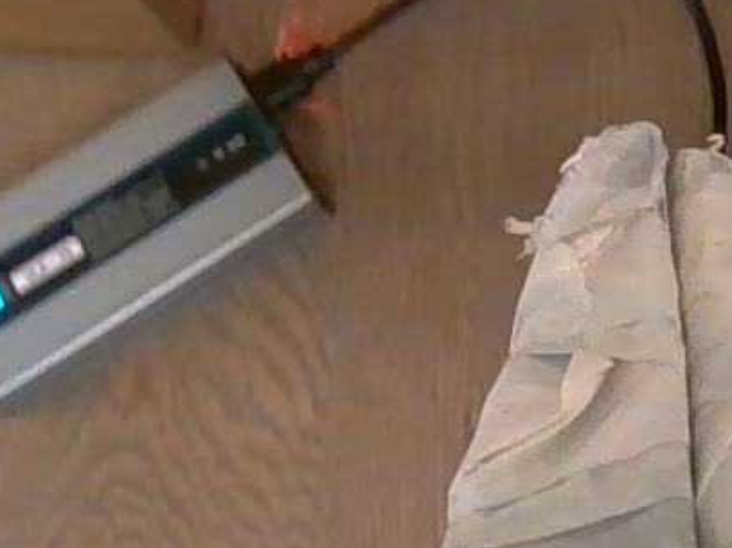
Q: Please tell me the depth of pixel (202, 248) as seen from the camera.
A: 26 in
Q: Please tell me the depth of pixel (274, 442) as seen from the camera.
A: 27 in
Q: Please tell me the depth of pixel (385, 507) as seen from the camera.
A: 26 in
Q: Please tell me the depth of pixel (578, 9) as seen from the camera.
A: 27 in
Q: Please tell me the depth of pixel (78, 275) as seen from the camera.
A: 26 in
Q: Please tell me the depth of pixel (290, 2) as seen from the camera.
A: 28 in
